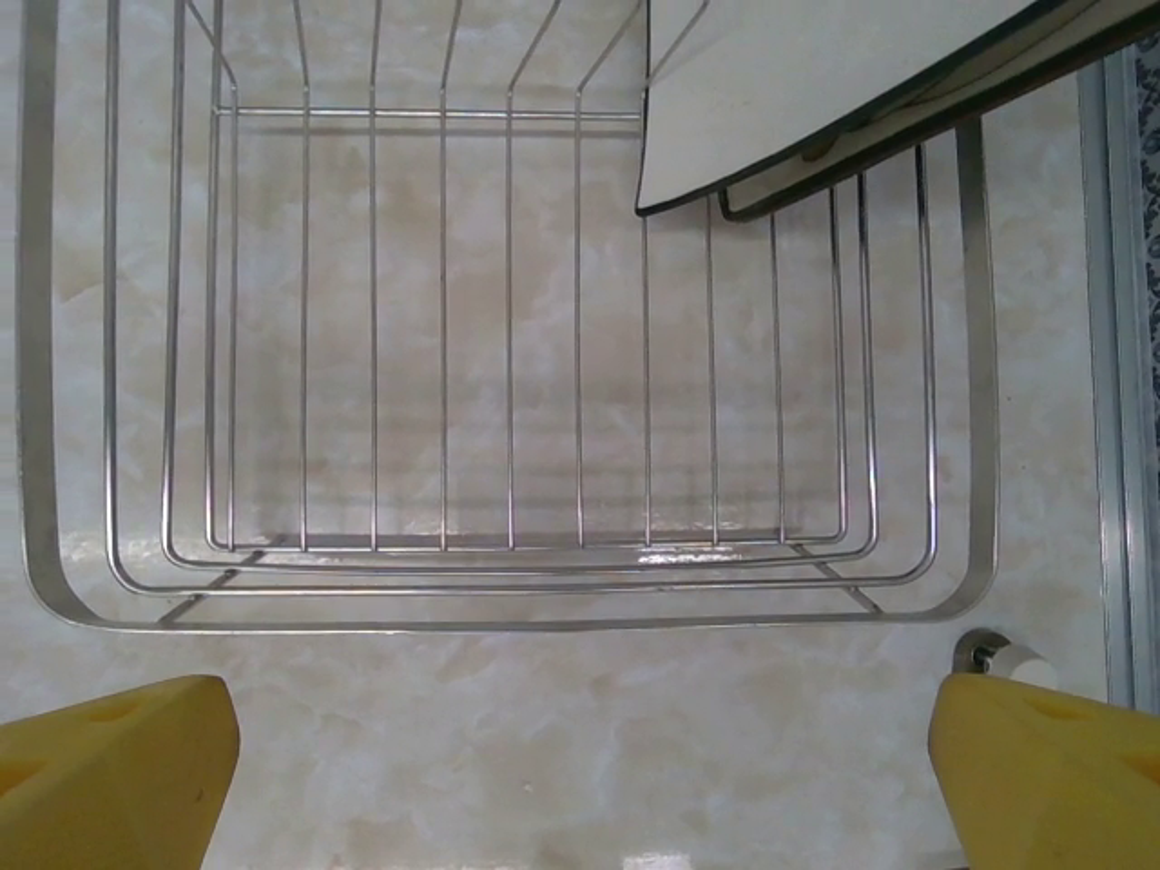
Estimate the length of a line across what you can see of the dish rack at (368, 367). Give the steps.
Real size ≈ 31.5 cm
Edge pixels: (17, 316), (992, 316)
Size in the image = 992 - 17 = 975 px
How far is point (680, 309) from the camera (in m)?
0.34
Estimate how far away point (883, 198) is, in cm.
35.2
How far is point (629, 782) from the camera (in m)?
0.33
